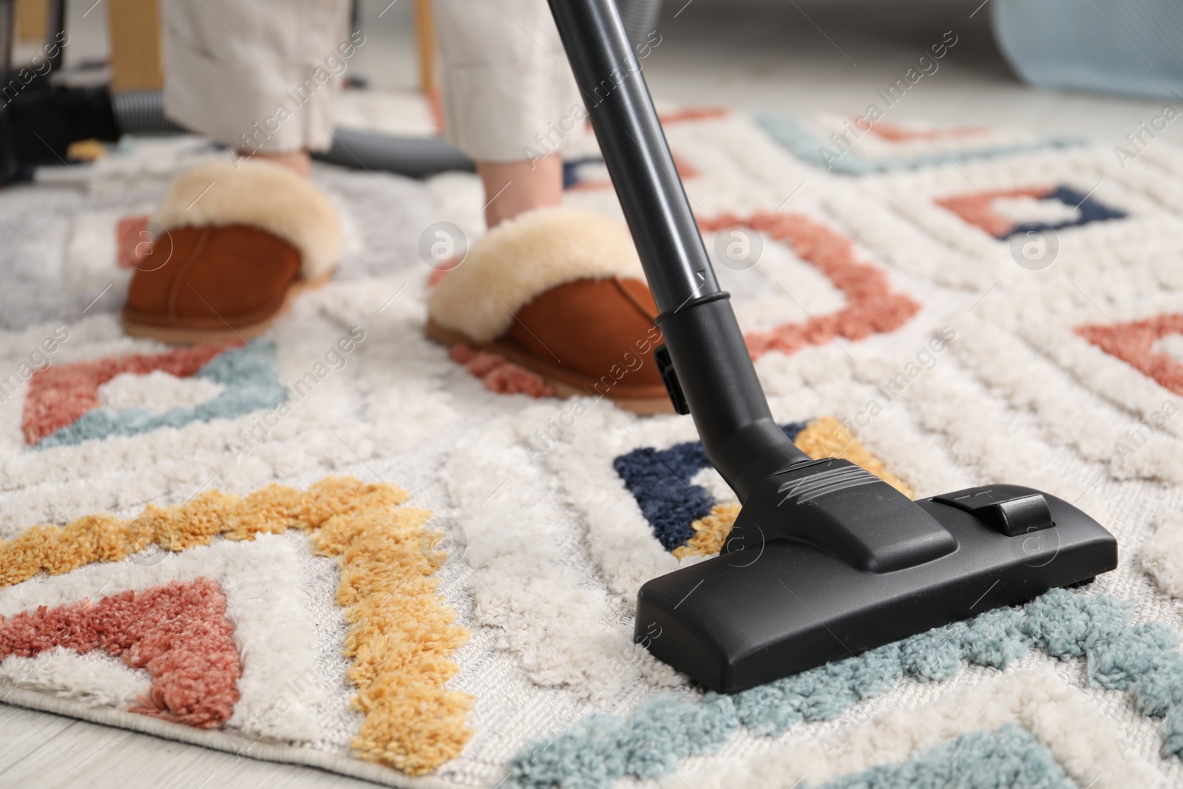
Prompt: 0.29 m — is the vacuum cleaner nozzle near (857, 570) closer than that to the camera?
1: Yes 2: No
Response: 2

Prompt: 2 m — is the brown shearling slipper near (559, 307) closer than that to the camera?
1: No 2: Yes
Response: 2

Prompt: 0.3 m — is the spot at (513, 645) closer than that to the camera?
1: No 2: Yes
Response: 1

